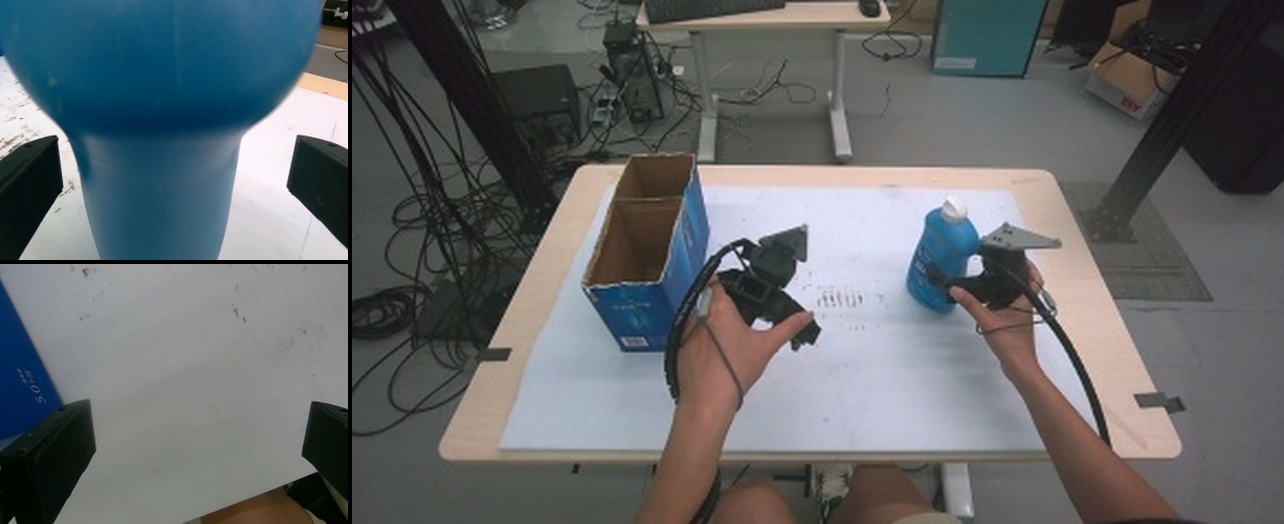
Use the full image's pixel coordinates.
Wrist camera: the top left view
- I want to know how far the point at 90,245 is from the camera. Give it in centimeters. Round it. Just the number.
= 15
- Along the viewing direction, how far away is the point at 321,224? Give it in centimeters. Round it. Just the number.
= 17
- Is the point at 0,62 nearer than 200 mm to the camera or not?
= No.
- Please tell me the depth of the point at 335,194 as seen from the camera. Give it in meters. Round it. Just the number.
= 0.08
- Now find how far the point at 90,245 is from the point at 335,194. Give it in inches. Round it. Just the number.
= 5
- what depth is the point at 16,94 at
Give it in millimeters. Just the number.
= 273
